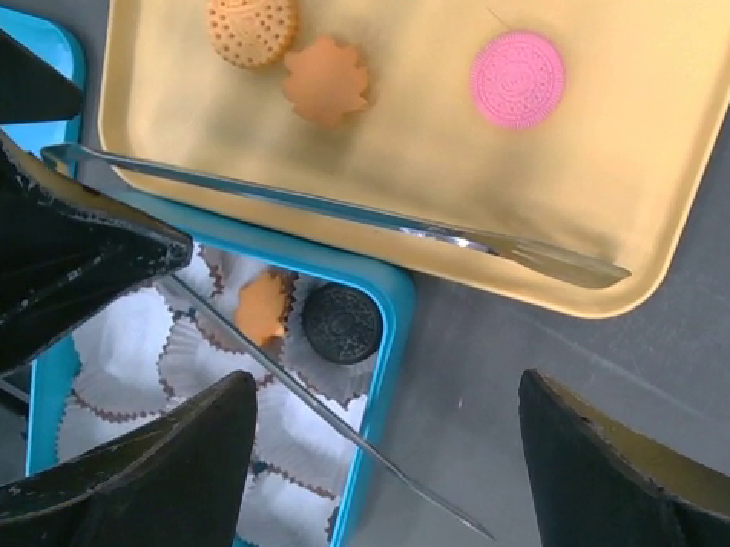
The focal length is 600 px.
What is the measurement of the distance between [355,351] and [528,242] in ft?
0.35

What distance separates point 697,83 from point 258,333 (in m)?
0.25

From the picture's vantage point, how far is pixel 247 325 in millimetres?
327

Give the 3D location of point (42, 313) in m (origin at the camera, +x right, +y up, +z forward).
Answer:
(-0.096, -0.012, 0.184)

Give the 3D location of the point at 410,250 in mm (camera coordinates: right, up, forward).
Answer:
(24, 12, 316)

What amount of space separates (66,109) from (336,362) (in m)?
0.17

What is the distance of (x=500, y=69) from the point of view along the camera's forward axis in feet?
0.94

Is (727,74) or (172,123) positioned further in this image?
(172,123)

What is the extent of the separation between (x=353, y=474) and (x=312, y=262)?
0.348ft

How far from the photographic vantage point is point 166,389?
348 mm

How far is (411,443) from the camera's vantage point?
0.34m

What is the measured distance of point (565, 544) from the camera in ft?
0.34

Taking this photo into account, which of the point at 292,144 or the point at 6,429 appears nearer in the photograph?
the point at 292,144

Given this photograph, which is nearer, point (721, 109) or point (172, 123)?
point (721, 109)

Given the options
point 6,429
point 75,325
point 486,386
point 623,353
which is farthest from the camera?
point 6,429

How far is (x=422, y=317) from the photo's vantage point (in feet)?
1.07

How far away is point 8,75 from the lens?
9.33 inches

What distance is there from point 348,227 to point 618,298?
14.3 centimetres

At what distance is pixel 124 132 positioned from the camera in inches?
13.73

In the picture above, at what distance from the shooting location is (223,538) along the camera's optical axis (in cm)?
11.8

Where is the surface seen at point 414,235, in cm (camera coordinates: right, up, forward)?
(2.6, 2.0, 31.3)

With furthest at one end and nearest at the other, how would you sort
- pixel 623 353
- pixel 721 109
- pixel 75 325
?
pixel 623 353
pixel 721 109
pixel 75 325

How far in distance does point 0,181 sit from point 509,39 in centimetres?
22.5
